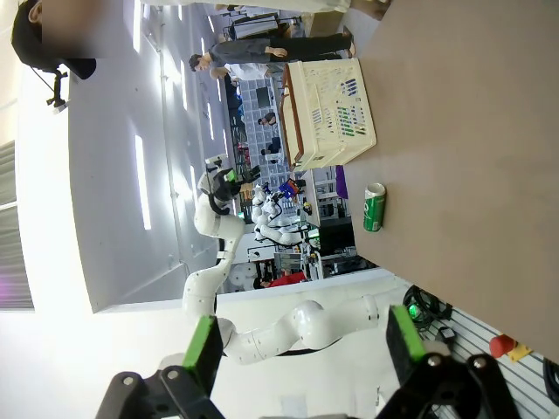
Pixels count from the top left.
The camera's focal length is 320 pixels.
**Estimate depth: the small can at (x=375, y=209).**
Maybe 0.80 metres.

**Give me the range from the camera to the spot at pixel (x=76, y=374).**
The camera is 1.79 metres from the spot at pixel (x=76, y=374).

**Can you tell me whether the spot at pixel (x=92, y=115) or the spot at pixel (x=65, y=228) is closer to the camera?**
The nearer one is the spot at pixel (x=65, y=228).

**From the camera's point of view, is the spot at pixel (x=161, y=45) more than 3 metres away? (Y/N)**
Y.

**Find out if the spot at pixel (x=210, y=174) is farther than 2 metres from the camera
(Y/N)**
N.

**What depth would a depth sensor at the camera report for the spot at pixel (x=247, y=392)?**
The depth is 1.80 metres.

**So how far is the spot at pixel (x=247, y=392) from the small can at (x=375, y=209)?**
Just about 1.58 metres.

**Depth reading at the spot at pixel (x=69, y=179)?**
About 1.82 metres from the camera.

